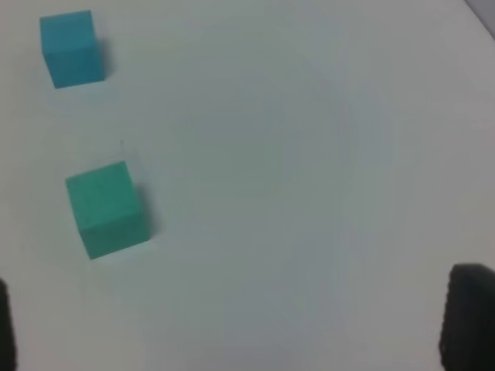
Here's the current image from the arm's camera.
The gripper's remaining advance to be level with the blue cube at (x=72, y=47) is 33.0 cm.
The gripper's remaining advance to be level with the teal-green cube at (x=106, y=209) is 21.1 cm.
The TCP must translate sideways to align with the blue cube at (x=72, y=47), by 8.3 cm left.
